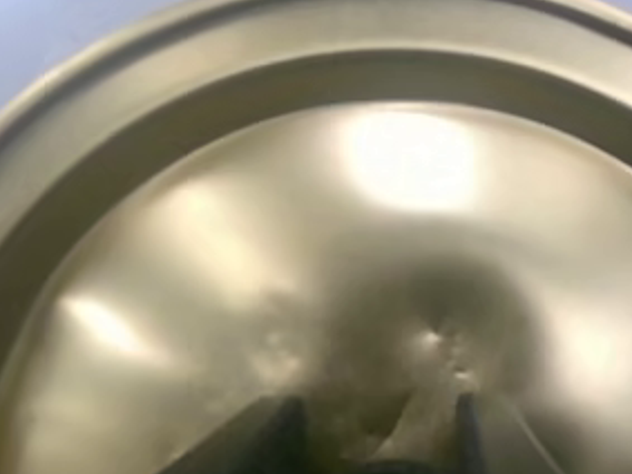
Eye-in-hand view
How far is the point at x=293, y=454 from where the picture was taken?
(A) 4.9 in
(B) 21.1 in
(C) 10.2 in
A
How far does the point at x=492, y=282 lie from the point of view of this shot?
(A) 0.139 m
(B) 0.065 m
A
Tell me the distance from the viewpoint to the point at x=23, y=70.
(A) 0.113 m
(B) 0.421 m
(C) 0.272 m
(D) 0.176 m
B
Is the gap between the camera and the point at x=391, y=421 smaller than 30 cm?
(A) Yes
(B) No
A
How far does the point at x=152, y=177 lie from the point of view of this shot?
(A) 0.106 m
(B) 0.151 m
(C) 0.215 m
B
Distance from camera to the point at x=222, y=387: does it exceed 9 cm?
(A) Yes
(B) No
A
